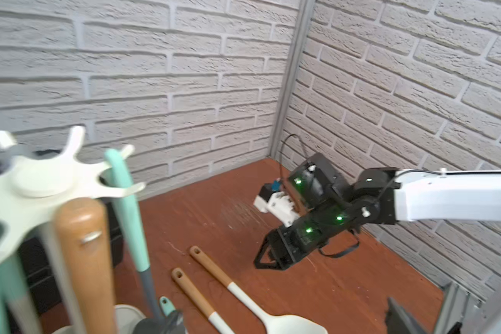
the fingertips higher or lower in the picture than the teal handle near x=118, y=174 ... lower
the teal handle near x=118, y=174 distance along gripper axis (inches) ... 3.5
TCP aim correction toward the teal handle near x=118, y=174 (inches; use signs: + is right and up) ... (-4.4, 0.3)
